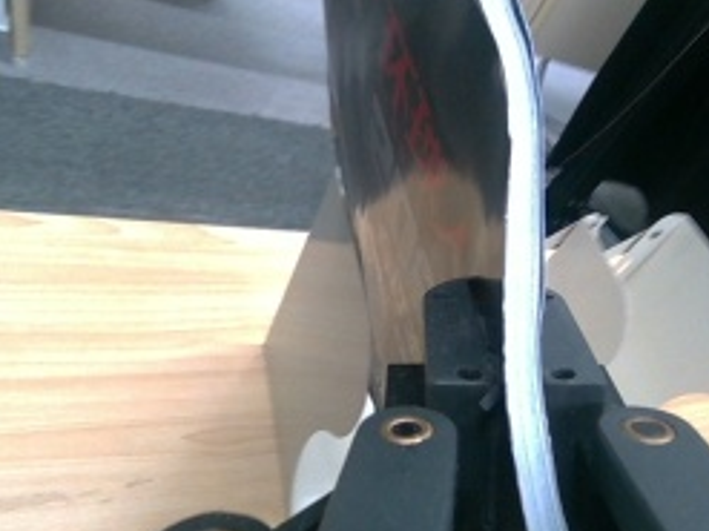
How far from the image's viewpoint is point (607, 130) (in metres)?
1.59

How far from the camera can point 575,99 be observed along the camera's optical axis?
2.13 meters

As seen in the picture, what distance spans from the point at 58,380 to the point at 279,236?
0.680 feet

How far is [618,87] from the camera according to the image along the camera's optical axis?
1.55 meters

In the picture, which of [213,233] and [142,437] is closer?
[142,437]

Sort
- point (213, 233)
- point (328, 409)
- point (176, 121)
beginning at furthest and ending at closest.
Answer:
point (176, 121)
point (213, 233)
point (328, 409)

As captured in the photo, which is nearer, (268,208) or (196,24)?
(268,208)

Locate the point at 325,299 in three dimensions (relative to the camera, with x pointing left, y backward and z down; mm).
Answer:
(15, -346, 19)

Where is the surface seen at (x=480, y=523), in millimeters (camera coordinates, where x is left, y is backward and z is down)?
(-17, -80, 34)

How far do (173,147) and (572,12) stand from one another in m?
1.11

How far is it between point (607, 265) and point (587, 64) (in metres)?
1.62

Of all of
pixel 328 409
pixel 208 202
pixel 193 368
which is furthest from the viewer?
pixel 208 202

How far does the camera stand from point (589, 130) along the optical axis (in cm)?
165.7

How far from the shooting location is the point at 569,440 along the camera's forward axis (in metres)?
0.07

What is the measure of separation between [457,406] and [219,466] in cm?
34.2

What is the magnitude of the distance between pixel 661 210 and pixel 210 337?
1.61 meters

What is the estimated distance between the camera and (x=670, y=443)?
64mm

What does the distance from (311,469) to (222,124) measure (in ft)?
4.50

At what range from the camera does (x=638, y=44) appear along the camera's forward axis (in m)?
1.46

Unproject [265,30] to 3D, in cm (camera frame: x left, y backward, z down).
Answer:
(26.4, -197.2, -71.5)

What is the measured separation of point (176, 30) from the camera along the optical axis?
1.80 m

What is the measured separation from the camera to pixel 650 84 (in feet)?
4.88

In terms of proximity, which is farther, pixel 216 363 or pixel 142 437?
pixel 216 363
